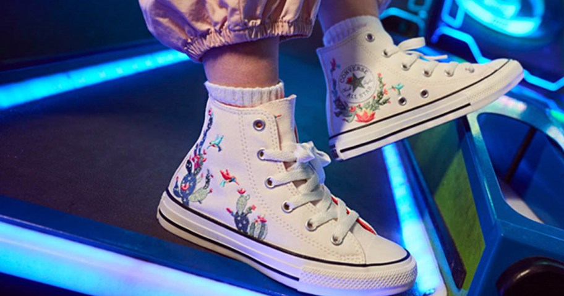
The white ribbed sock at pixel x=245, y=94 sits 20.4 inches from the camera.
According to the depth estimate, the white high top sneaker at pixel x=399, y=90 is 26.8 inches from the camera.
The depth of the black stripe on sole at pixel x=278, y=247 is 20.4 inches.
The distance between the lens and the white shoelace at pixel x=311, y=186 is 20.7 inches.
